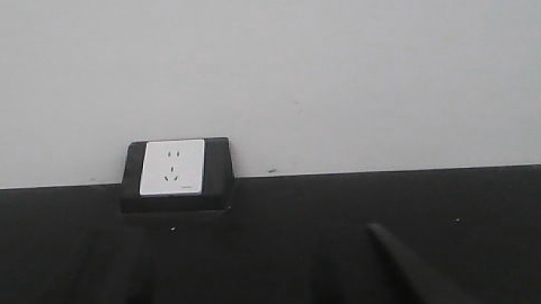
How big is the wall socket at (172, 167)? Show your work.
Real size ≈ 8.7 cm
Edge pixels: (142, 167), (203, 167)
Size in the image = 203 - 142 = 61 px
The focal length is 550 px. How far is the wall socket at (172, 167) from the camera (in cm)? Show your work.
Depth = focal length × real size / size in the image = 550 × 8.7 / 61 = 78.4 cm
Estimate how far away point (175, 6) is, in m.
0.74
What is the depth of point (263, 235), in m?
0.68
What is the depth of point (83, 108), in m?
0.81
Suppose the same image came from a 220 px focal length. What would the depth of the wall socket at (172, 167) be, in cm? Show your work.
Depth = focal length × real size / size in the image = 220 × 8.7 / 61 = 31.4 cm
